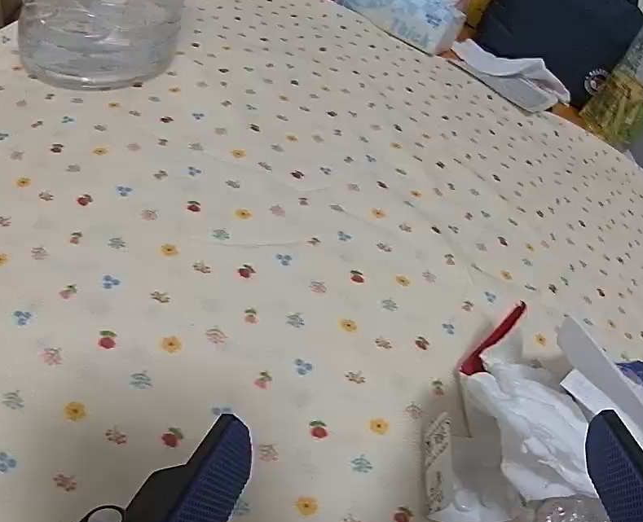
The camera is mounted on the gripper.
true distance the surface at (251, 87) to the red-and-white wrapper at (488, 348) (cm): 24
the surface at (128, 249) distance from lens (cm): 21
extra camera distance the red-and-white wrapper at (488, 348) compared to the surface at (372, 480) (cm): 5
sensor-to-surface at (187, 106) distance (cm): 30
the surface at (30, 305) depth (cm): 18
